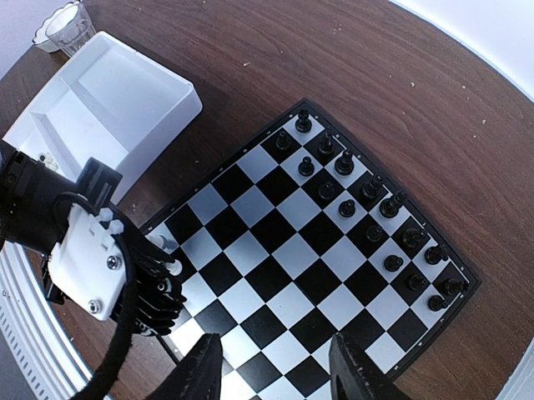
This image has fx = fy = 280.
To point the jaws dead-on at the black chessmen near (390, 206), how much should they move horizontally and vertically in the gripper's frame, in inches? right 4.3 inches, then down 0.8 inches
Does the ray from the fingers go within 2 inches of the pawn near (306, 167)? yep
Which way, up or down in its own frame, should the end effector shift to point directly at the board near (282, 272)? down
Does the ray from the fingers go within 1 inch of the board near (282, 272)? nope
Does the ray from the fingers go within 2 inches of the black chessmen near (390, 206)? nope
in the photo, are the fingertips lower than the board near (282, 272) yep
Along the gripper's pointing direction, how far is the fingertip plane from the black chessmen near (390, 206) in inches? 6.5 inches
